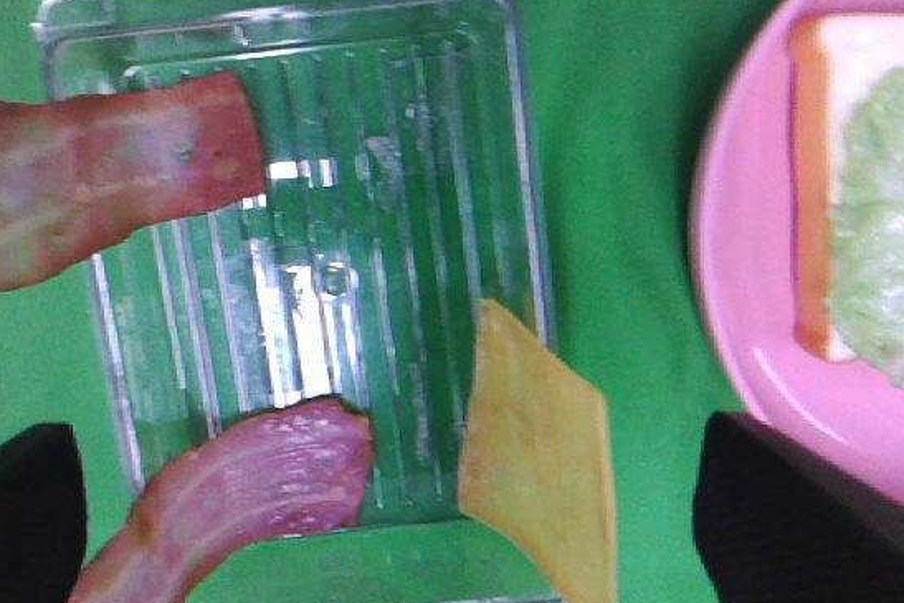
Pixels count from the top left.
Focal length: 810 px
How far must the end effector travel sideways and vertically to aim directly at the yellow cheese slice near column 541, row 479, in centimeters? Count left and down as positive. -5.0, 8.3
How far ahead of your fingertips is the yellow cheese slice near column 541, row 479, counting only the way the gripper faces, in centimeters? 11.3
